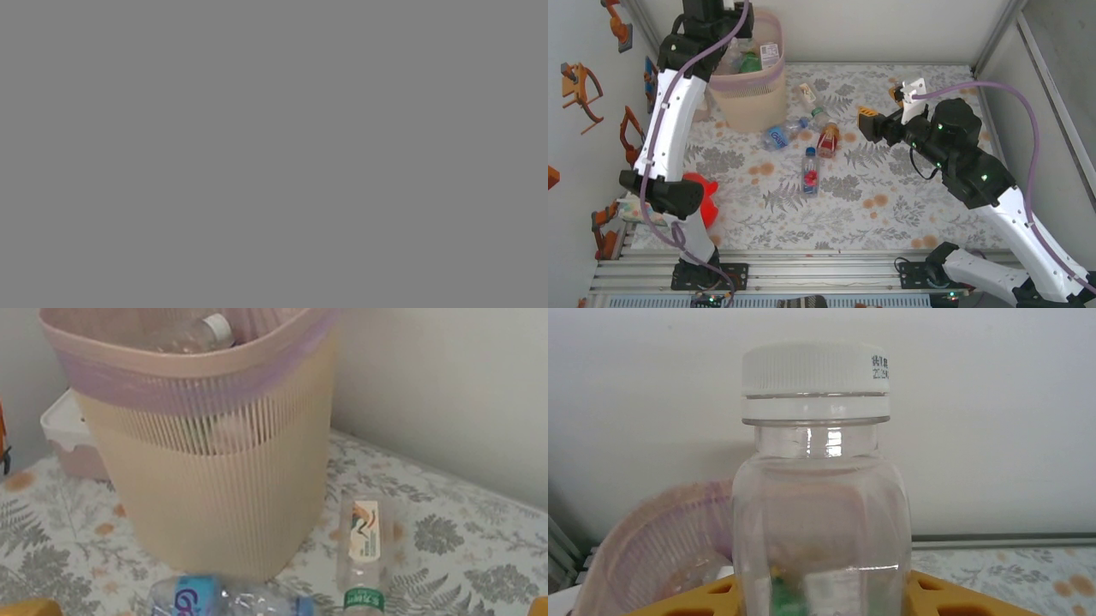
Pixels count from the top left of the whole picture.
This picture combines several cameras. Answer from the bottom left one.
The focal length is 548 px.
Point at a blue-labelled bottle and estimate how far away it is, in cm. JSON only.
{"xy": [217, 609], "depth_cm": 52.7}
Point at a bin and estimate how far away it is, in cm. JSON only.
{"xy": [210, 443], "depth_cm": 45.3}
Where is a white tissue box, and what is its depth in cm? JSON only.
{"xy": [70, 429], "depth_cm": 71.4}
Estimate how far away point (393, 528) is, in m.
0.656
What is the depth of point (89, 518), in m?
0.696
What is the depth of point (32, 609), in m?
0.086
